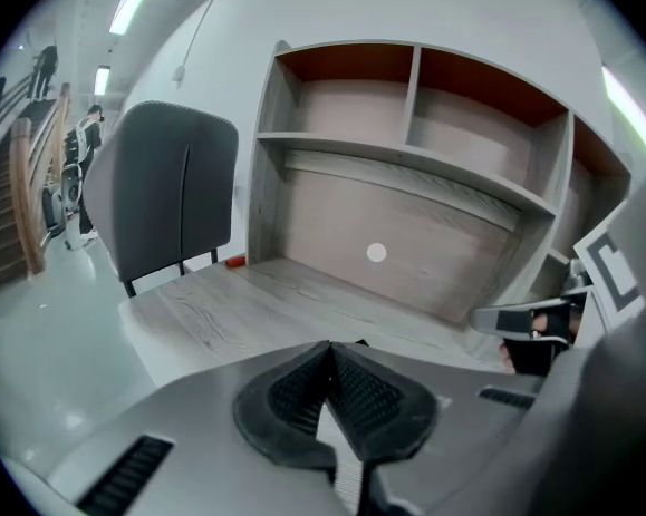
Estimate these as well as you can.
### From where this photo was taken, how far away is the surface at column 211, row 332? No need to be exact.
24 centimetres

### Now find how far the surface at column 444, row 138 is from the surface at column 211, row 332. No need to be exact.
60 centimetres

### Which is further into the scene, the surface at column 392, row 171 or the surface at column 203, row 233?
the surface at column 203, row 233

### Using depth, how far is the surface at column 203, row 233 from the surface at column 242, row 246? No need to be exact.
18 centimetres

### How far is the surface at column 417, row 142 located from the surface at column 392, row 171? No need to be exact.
9 centimetres

